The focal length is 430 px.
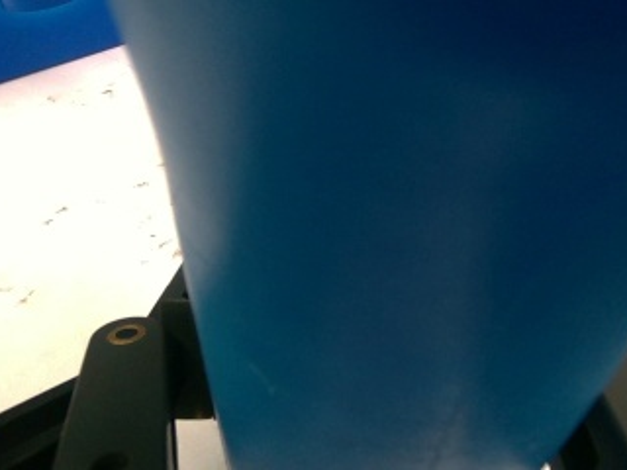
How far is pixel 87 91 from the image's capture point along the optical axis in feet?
1.088

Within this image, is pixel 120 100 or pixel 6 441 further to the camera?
pixel 120 100

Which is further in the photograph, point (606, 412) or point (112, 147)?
point (112, 147)

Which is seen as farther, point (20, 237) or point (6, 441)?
point (20, 237)

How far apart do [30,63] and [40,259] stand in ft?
0.759

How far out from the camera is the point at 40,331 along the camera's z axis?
176 millimetres

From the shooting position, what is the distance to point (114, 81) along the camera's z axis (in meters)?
0.347

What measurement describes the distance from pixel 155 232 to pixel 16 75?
239 millimetres

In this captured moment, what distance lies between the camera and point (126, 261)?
206 mm

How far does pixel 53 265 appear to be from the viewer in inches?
7.96

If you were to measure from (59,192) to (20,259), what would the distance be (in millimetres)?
53

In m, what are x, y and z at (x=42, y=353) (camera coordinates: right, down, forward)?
(-0.111, 0.048, 0.168)

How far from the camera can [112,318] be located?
0.183 m

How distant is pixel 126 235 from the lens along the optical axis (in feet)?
0.719

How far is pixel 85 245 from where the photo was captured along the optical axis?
21.2cm

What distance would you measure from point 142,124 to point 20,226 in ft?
0.376

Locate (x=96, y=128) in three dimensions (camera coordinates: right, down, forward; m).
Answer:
(-0.152, -0.075, 0.293)

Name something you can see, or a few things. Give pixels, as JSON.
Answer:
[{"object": "bottle", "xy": [432, 214]}]
